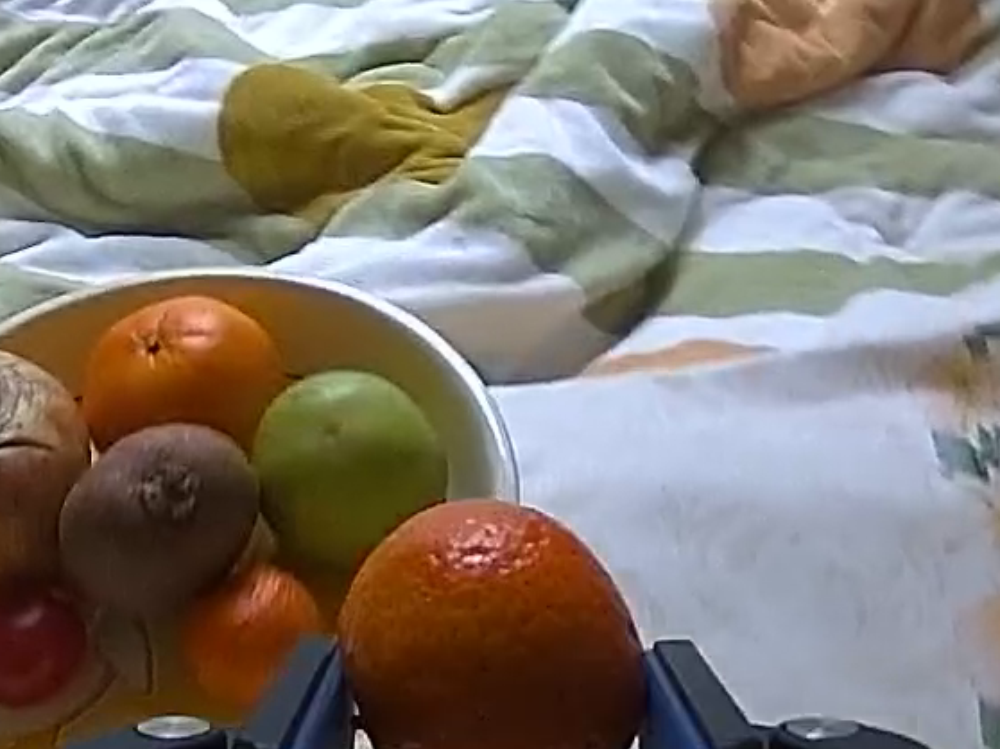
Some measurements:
> If we cropped this photo down to only its left half, would the part of the floral cloth near 916,507 still be in it?
No
> Is the horizontal gap from the kiwi to the left edge bigger than half the image width?
No
> After flipping this image so left swaps with right, is the kiwi on the left or right?
Right
